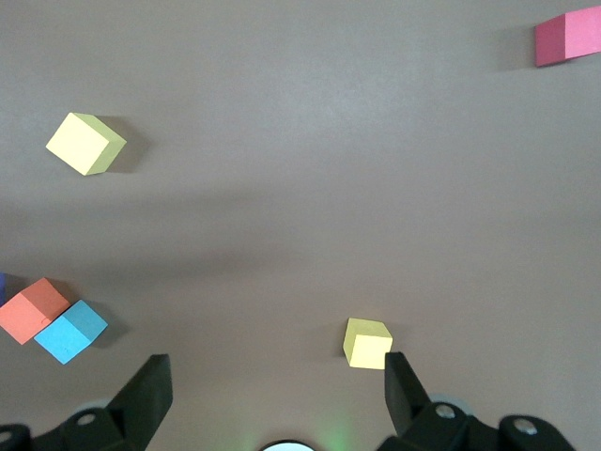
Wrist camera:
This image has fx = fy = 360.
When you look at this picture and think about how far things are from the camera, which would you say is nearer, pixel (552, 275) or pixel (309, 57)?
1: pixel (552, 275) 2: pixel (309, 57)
2

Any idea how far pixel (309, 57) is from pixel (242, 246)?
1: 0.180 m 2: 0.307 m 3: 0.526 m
2

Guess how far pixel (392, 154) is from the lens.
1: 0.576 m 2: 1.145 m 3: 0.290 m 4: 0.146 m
1

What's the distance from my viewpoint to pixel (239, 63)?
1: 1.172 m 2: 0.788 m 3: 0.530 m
3

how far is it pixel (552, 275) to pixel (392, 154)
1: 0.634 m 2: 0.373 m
2

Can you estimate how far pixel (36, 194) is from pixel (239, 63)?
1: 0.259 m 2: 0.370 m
2

